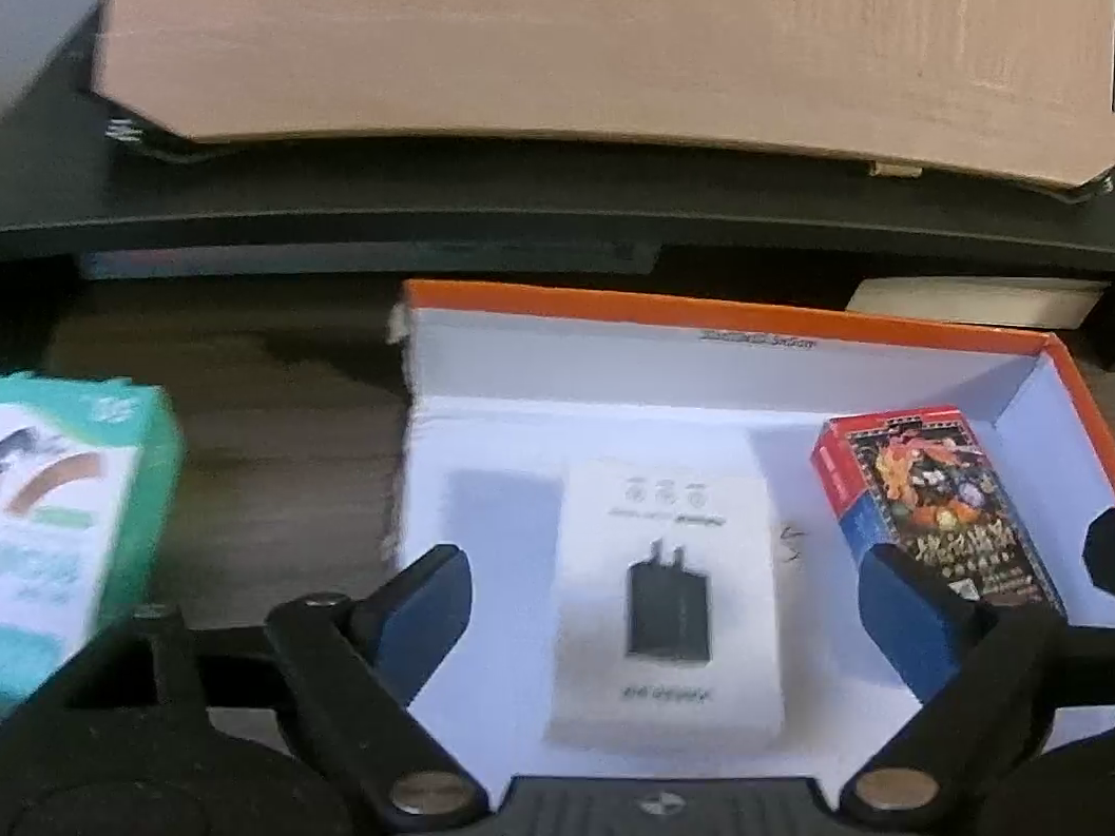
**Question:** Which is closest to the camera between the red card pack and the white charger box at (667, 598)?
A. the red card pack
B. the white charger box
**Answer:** B. the white charger box

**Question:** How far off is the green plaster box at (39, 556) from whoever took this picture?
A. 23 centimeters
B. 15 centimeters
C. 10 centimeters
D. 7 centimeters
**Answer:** B. 15 centimeters

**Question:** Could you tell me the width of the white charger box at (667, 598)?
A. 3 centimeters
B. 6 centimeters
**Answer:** B. 6 centimeters

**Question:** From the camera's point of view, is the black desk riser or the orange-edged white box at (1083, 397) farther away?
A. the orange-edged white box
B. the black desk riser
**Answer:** A. the orange-edged white box

